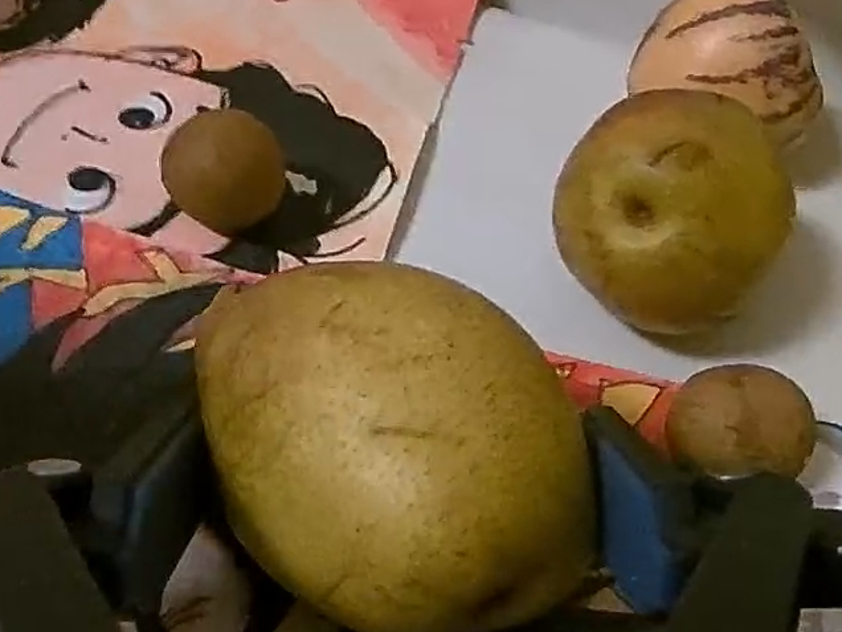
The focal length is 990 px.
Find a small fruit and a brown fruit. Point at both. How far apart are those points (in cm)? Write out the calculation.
Small fruit: pixel (673, 200), depth ≈ 18.7 cm
Brown fruit: pixel (224, 164), depth ≈ 21.4 cm
Gap in the image plane ≈ 9.1 cm
Depth gap = 21.4 - 18.7 = 2.7 cm
Straight-line distance = √(gap in the image plane² + depth gap²) = √(9.1² + 2.7²) = 9.5 cm
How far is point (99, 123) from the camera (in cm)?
25.0
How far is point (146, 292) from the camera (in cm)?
20.3
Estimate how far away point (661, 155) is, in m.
0.189
